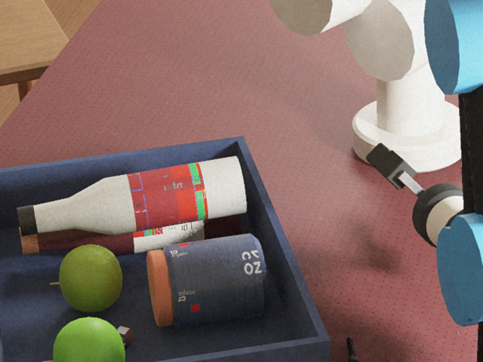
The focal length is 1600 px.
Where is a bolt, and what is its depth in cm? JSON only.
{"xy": [351, 351], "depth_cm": 154.0}
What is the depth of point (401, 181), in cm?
154.9
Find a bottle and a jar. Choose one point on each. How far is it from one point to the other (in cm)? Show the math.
Bottle: pixel (145, 200), depth ≈ 162.4 cm
Jar: pixel (207, 280), depth ≈ 154.8 cm
Gap in the image plane ≈ 10.0 cm
Depth gap = 162.4 - 154.8 = 7.6 cm
Total distance = √(gap in the image plane² + depth gap²) = √(10.0² + 7.6²) = 12.6 cm
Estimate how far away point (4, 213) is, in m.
1.76
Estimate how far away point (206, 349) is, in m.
1.56
